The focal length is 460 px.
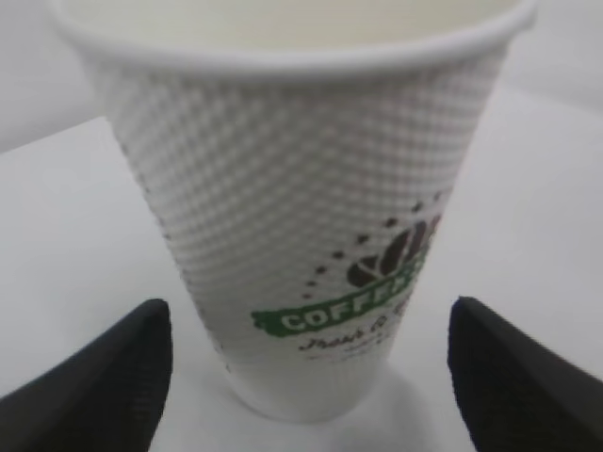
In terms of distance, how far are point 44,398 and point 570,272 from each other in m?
0.18

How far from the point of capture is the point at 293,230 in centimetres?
7.4

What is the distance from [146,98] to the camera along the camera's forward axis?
62 millimetres

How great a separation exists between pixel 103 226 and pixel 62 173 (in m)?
0.06

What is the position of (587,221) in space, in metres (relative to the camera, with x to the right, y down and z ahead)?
(0.125, 0.005, 0.204)

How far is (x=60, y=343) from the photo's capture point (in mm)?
163

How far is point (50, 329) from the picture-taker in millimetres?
168

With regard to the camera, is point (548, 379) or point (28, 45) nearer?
point (548, 379)

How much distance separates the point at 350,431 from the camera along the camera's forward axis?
135mm

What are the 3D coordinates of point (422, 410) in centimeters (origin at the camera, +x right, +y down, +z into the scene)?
(3.6, 6.0, 14.0)

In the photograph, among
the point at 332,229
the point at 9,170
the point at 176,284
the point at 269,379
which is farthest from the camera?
the point at 9,170

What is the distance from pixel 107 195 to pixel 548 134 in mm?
241

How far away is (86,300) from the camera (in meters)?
0.18

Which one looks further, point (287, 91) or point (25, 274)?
point (25, 274)

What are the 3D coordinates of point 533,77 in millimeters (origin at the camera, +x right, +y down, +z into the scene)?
(158, -91, 318)

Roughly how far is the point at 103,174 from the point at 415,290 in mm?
171

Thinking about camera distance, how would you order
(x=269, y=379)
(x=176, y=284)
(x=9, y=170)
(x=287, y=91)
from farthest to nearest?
1. (x=9, y=170)
2. (x=176, y=284)
3. (x=269, y=379)
4. (x=287, y=91)

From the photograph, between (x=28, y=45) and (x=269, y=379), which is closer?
(x=269, y=379)

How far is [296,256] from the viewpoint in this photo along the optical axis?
8.0 cm

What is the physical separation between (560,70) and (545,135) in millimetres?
90

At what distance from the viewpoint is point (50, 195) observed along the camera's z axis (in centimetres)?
23.3

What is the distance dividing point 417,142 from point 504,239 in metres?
0.15

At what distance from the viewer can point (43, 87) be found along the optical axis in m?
0.28
